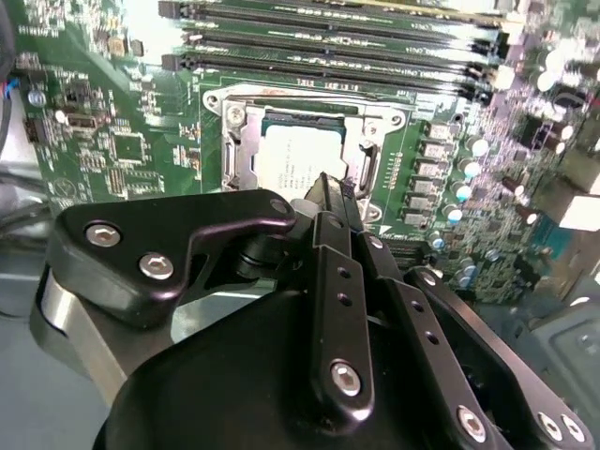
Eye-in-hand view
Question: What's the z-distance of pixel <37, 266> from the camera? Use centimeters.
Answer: 24.3 cm, roughly.

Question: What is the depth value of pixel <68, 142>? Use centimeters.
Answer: It's about 19.6 cm away.

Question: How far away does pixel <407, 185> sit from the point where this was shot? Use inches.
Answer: The camera is 8.3 in from pixel <407, 185>.

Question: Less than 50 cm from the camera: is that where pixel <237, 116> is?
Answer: yep

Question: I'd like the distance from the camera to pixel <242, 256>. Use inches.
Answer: 4.3 in, roughly.

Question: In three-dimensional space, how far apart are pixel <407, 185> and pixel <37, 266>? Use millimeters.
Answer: Approximately 243 mm.

